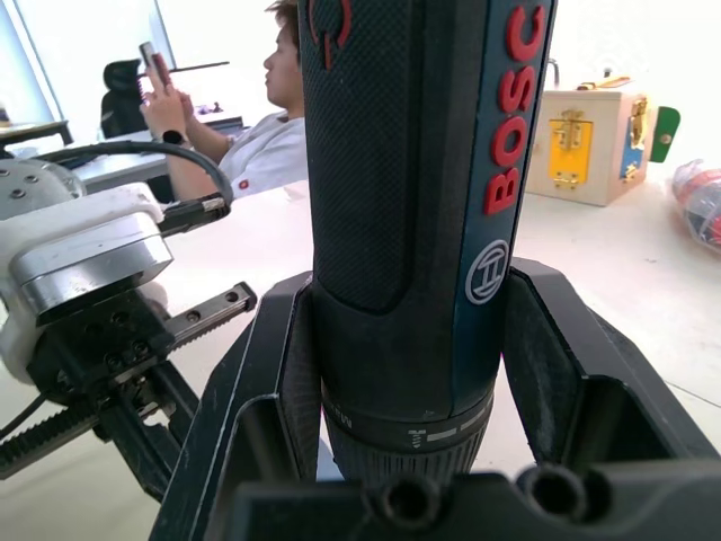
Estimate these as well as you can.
how much farther is pixel column 21, row 176 compared to pixel column 385, row 301
Answer:
by 4.1 inches
how much farther is pixel column 593, row 206 compared to the screwdriver at column 416, row 227
Answer:
by 17.9 inches
how much farther is pixel column 61, row 239 compared to pixel column 294, row 449
Answer:
by 2.6 inches
how much farther is pixel column 81, row 360 compared to pixel column 649, row 508
Answer:
by 4.1 inches
